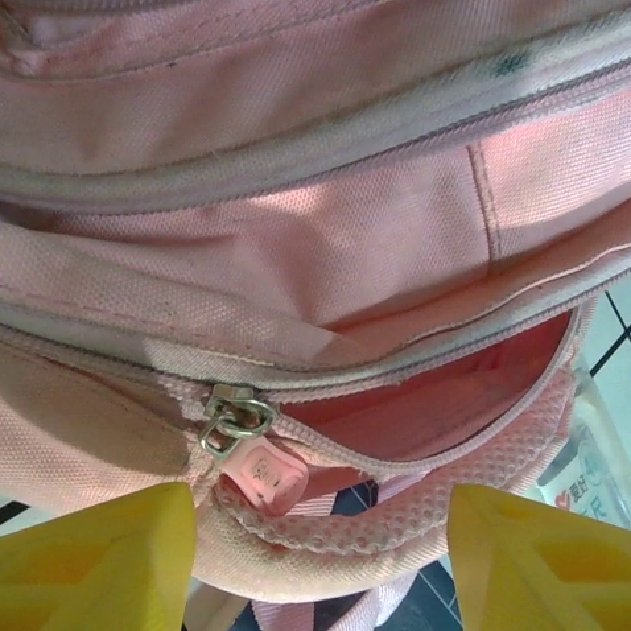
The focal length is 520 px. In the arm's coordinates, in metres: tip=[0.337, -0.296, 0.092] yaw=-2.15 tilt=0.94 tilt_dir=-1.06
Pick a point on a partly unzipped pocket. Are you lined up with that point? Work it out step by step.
Partly unzipped pocket: pixel (446, 396)
Spot straight below the gripper: (262, 508)
Gap right in the image ≈ 0.044 m
Gap up in the image ≈ 0.026 m
Image right, in the arm's axes = (cos(yaw), sin(yaw)) = (cos(-2.15), sin(-2.15)) = (-0.547, -0.837)
Image up, in the arm's axes = (-sin(yaw), cos(yaw)) = (0.837, -0.547)
Move = gap right * image right + gap up * image up = 0.044 * (-0.547, -0.837) + 0.026 * (0.837, -0.547) = (-0.002, -0.051) m
Target = tip + move = (0.337, -0.296) + (-0.002, -0.051) = (0.335, -0.347) m
Length of the move = sqrt((-0.002)^2 + (-0.051)^2) = 0.051 m
Lined up (within 0.02 m)? 0.051 >= 0.02, so no
